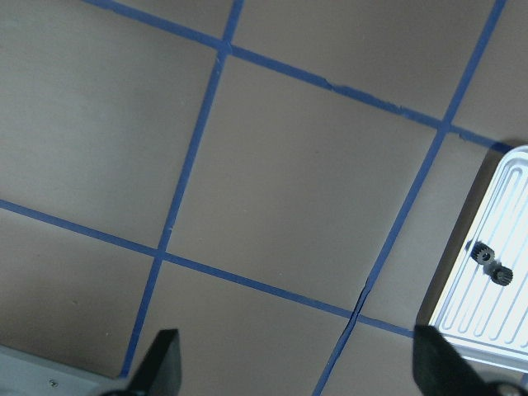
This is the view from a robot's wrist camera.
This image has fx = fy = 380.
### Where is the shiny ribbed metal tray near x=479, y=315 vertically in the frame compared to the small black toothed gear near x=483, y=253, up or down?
down

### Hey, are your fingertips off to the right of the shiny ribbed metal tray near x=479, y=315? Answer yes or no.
no

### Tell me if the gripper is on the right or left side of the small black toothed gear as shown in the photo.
left

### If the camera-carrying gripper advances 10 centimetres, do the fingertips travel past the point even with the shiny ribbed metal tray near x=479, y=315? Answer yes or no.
no

